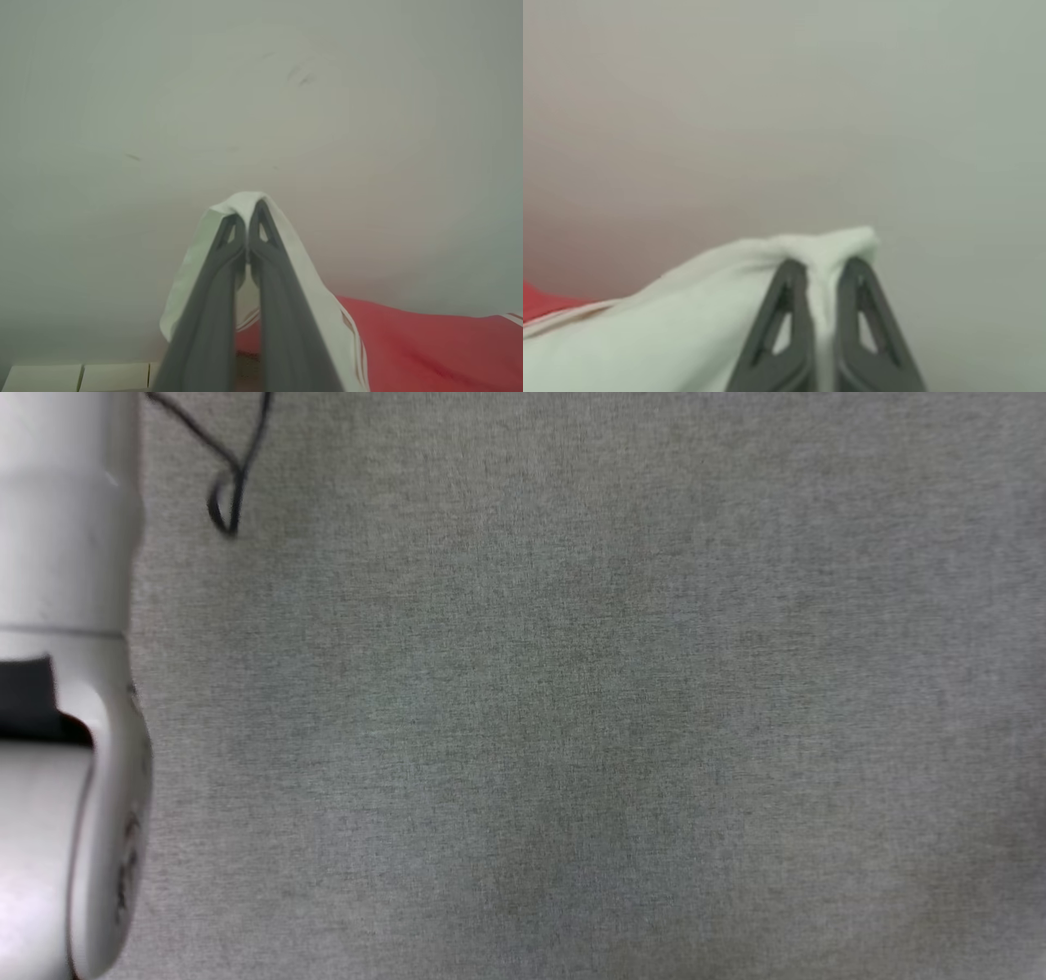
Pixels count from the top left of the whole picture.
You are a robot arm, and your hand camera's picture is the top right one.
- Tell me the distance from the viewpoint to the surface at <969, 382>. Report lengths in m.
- About 0.365 metres.
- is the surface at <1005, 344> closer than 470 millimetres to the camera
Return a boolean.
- True
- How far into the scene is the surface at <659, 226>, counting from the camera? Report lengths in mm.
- About 332 millimetres.
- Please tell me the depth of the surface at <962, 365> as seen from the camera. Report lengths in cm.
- About 35.6 centimetres.
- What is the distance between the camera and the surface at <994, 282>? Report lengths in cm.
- About 31.2 centimetres.
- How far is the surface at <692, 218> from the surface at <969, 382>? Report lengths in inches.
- About 7.8 inches.
